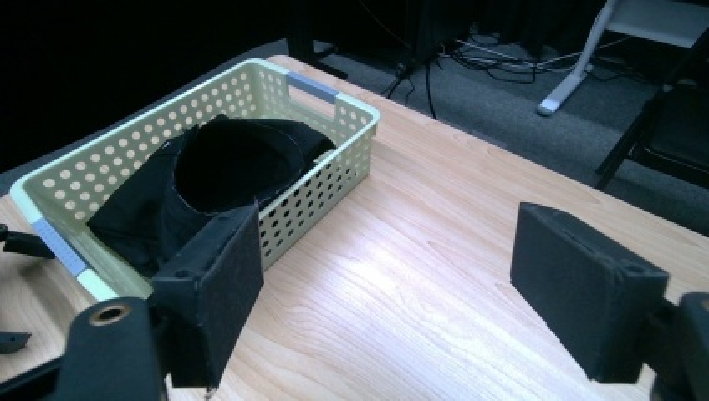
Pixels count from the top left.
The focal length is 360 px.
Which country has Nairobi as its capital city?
Nairobi is the capital of Kenya.
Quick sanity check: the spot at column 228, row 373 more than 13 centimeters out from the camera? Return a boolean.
true
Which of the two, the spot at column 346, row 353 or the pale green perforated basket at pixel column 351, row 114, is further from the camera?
the pale green perforated basket at pixel column 351, row 114
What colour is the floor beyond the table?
Dark grey.
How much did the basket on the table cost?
Can't tell from the photo.
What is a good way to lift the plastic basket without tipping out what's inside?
Hold it by the grips at both ends and keep it level as you lift.
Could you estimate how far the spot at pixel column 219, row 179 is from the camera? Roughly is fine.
36 centimeters
